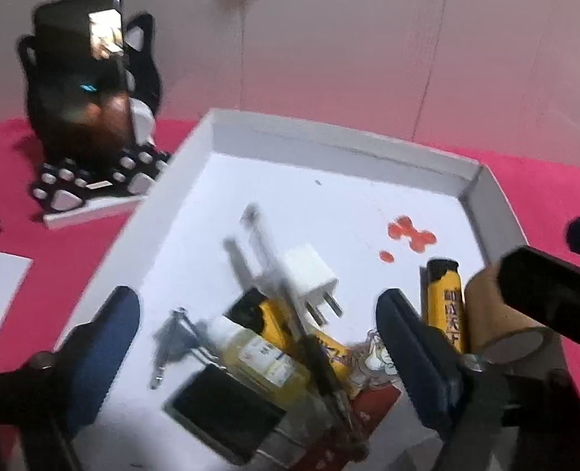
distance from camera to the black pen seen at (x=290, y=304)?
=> roughly 0.174 m
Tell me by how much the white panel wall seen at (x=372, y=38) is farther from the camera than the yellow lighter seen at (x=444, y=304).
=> roughly 0.089 m
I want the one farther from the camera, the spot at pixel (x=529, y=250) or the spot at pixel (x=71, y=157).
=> the spot at pixel (x=71, y=157)
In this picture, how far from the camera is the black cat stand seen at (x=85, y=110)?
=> roughly 0.198 m
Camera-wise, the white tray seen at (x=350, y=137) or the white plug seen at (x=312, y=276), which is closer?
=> the white plug
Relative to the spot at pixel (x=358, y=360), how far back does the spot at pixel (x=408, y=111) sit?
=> roughly 0.182 m
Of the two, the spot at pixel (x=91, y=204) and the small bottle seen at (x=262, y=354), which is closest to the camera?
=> the small bottle seen at (x=262, y=354)
